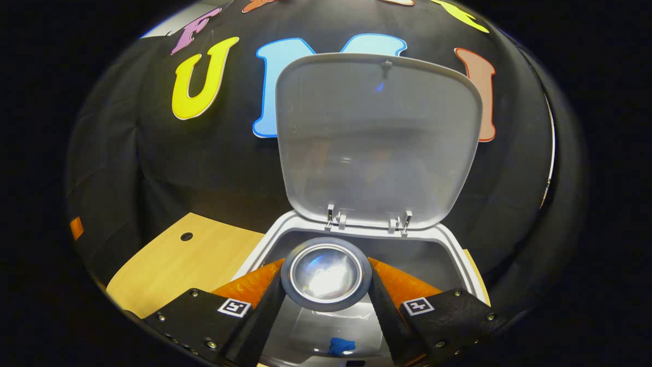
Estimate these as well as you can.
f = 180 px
Pixel column 405, row 76 or pixel column 229, row 118, farther from camera?
Pixel column 229, row 118.
Which is the more distant of pixel column 353, row 101 and pixel column 191, row 213?
Pixel column 191, row 213.
What's the length of the vector from pixel column 391, row 197 to pixel column 353, row 101?
110 millimeters.
For this image, determine the depth of pixel column 400, row 286.
89 millimeters.
How much more distant than pixel column 295, row 285 is pixel column 391, row 197?
69 millimeters.
